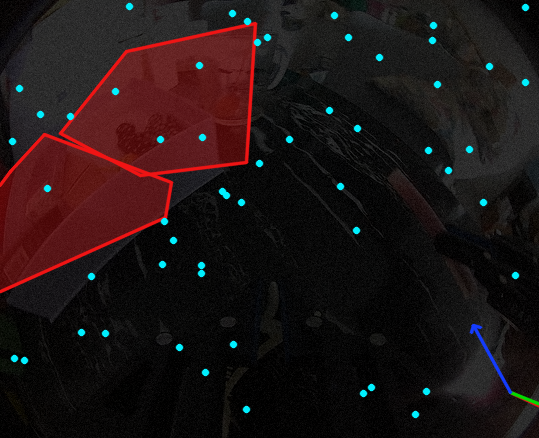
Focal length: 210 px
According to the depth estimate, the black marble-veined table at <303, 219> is 162 mm from the camera.
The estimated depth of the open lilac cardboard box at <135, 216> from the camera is 130 mm.
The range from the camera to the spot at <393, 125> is 361 mm.
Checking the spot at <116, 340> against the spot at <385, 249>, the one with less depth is the spot at <116, 340>.
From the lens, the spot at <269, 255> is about 145 mm away.
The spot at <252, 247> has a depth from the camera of 147 mm.
